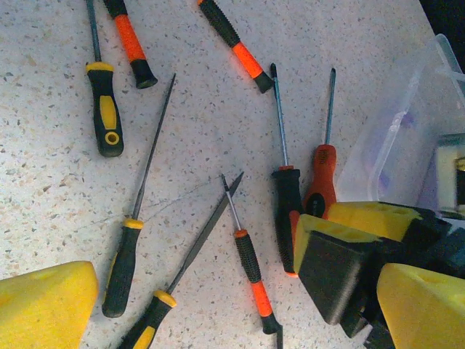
Query: Project the centers of the thick black-orange screwdriver located at (213,14) and the orange-black screwdriver located at (320,198) onto the image's horizontal axis. Which end of the resulting interval, left or right, comes from the orange-black screwdriver located at (320,198)?
Result: right
Query: If you cut the photo vertically between the orange-black screwdriver located at (320,198) and the thick black-orange screwdriver located at (213,14), would the thick black-orange screwdriver located at (213,14) be on the right-hand piece?
Result: no
Query: A graduated filter darkens the photo progressively toward its top edge. Which of the orange-black screwdriver located at (320,198) or the thick black-orange screwdriver located at (213,14) gets darkened more?
Result: the thick black-orange screwdriver
